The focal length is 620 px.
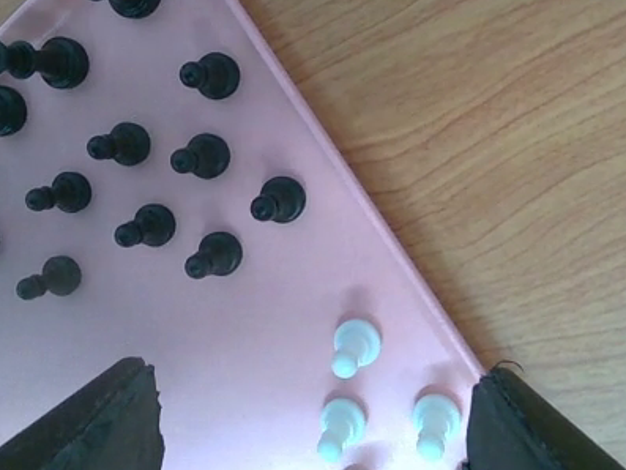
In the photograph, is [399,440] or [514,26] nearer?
[514,26]

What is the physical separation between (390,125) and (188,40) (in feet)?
0.248

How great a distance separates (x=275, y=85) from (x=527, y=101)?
0.264 feet

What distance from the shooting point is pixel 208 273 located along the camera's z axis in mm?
207

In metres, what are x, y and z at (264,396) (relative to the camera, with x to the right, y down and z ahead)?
(-0.018, 0.058, 0.229)

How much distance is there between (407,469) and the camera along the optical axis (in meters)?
0.219

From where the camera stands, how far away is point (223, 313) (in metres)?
0.227

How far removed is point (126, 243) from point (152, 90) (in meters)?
0.055

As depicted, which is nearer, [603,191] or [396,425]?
[603,191]

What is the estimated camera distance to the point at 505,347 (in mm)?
203

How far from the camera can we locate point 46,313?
0.251 meters

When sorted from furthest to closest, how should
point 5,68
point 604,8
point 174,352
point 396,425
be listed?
point 174,352 → point 396,425 → point 5,68 → point 604,8

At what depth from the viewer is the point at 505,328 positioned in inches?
7.92

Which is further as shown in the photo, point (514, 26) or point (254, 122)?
point (254, 122)

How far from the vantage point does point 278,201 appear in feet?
0.649

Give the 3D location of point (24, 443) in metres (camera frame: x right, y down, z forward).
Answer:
(-0.030, 0.021, 0.065)

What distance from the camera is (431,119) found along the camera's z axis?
19.4cm

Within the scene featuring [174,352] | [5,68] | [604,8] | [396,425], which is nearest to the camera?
[604,8]

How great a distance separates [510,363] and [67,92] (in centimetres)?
18.4

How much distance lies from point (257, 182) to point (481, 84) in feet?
0.264

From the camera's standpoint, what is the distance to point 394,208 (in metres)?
0.203

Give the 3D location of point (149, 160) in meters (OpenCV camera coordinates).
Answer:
(-0.060, -0.027, 0.223)

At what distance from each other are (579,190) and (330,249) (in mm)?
81
